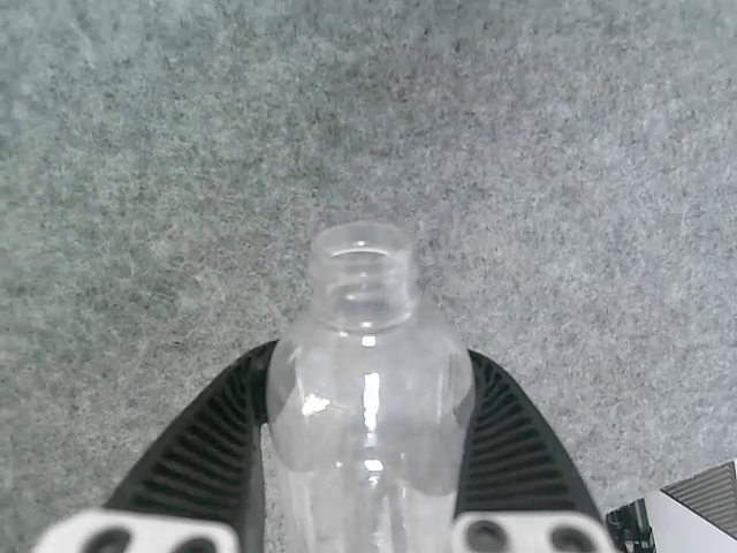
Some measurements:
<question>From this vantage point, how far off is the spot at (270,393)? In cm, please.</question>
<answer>approximately 11.8 centimeters</answer>
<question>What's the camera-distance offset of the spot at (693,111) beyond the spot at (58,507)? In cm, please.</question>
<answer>approximately 5.5 centimeters</answer>
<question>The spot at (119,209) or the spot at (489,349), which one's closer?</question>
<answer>the spot at (119,209)</answer>
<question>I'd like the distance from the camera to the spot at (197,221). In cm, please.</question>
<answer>approximately 21.8 centimeters</answer>
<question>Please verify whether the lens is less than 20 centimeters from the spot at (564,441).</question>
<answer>no</answer>
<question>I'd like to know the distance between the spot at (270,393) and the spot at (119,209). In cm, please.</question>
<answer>approximately 13.3 centimeters</answer>
